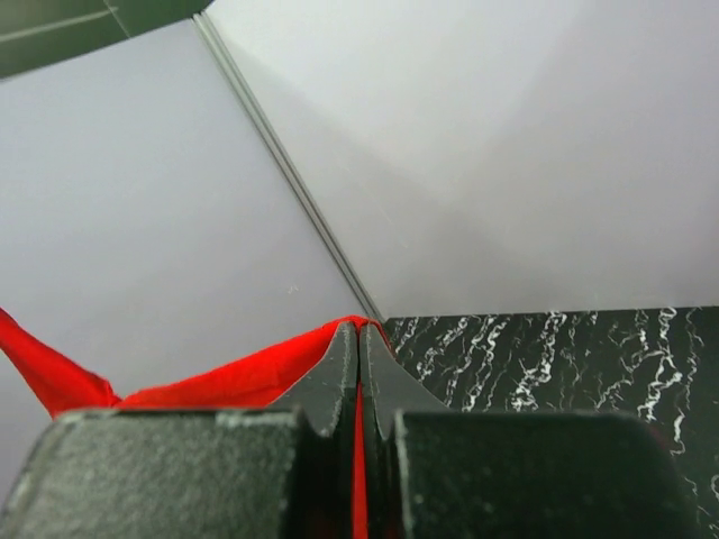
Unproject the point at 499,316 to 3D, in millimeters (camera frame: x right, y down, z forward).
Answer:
(339, 104, 1100)

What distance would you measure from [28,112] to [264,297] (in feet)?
1.91

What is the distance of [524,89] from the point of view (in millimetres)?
750

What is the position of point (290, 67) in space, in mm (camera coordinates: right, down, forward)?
(-162, -454, 963)

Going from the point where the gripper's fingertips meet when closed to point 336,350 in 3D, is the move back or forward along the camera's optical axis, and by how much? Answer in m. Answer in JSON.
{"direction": "back", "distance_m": 0.034}

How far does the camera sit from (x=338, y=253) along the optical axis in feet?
4.11

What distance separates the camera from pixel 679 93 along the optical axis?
2.115 feet

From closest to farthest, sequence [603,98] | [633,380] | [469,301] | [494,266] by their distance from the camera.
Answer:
[603,98] → [633,380] → [494,266] → [469,301]

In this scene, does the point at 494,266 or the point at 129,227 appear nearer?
the point at 129,227

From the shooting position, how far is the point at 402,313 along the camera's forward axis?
1305mm

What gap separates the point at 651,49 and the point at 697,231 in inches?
12.66

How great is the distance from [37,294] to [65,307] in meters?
0.05

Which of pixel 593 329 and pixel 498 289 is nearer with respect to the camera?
pixel 593 329

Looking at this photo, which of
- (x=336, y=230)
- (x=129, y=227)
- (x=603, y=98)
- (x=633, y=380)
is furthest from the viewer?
(x=336, y=230)

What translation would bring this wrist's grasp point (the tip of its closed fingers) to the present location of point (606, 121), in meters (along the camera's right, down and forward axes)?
(0.400, -0.270, 0.567)

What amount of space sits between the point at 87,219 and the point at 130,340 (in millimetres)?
246

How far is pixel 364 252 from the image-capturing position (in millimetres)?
1219

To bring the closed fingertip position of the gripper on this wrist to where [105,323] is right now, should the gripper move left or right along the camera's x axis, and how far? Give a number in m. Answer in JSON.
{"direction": "left", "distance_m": 0.491}

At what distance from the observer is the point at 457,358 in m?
1.04

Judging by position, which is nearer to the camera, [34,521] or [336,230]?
[34,521]

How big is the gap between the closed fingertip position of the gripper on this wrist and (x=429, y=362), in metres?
0.97

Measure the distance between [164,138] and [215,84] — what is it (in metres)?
0.20

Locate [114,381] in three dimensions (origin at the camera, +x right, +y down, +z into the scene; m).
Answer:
(-0.478, 0.205, 0.834)

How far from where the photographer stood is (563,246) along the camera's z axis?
898 mm

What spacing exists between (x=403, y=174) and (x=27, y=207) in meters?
0.72

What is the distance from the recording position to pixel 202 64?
1.01 metres

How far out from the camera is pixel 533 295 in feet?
3.35
